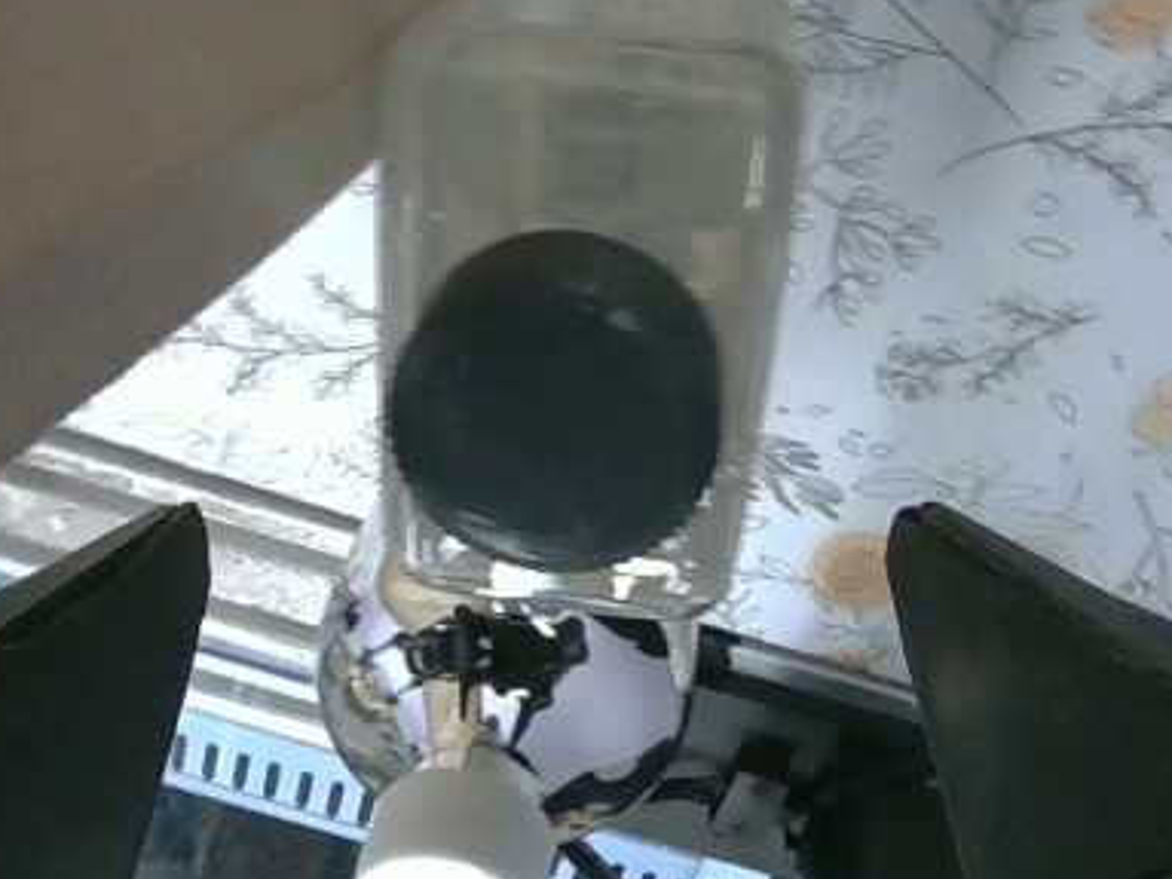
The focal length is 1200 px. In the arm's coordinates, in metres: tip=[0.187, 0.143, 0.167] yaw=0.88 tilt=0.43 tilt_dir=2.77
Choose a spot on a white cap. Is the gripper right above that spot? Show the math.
White cap: pixel (460, 852)
Going straight down, the gripper lands at: (550, 518)
Offset right in the picture ~ -0.014 m
Offset up in the picture ~ -0.061 m
Picture right, in the arm's axes = (cos(yaw), sin(yaw)) = (cos(0.88), sin(0.88)) = (0.637, 0.771)
Picture up, in the arm's axes = (-sin(yaw), cos(yaw)) = (-0.771, 0.637)
Move = offset right * picture right + offset up * picture up = -0.014 * (0.637, 0.771) + (-0.061) * (-0.771, 0.637) = (0.038, -0.050) m
New position = tip + move = (0.187, 0.143) + (0.038, -0.050) = (0.225, 0.093) m
Distance to move = sqrt(0.038**2 + (-0.050)**2) = 0.063 m
Lined up (within 0.02 m)? 0.063 >= 0.02, so no
